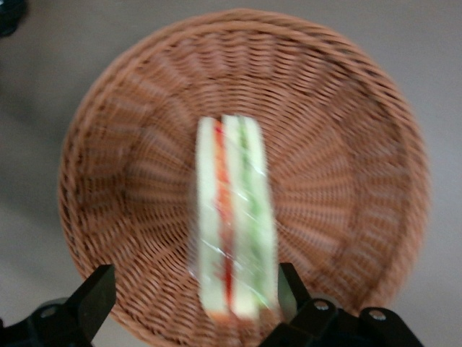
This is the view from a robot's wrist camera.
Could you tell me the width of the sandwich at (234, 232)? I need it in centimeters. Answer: 5.2 cm
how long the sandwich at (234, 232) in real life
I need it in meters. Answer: 0.149 m
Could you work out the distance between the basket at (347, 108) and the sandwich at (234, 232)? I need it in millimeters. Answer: 141 mm
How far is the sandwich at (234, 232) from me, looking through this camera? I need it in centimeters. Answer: 17.7 cm
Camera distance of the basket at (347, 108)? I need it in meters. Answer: 0.231 m
